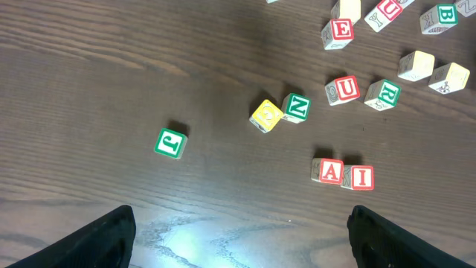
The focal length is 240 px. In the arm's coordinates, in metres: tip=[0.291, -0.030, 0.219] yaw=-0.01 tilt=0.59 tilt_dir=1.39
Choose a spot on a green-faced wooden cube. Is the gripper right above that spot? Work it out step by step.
Green-faced wooden cube: at (172, 140)
Where the gripper would land: (219, 180)
Gap right in the image ≈ -0.058 m
Gap up in the image ≈ 0.049 m
Image right, in the arm's axes = (cos(yaw), sin(yaw)) = (cos(-0.01), sin(-0.01)) = (1.000, -0.010)
Image up, in the arm's axes = (-sin(yaw), cos(yaw)) = (0.010, 1.000)
Move = gap right × image right + gap up × image up = -0.058 × (1.000, -0.010) + 0.049 × (0.010, 1.000) = (-0.058, 0.050) m
New position = tip + move = (0.291, -0.030) + (-0.058, 0.050) = (0.233, 0.020) m
Distance to move = √((-0.058)² + 0.050²) = 0.077 m
Lined up (within 0.02 m)? 0.077 ≥ 0.02, so no
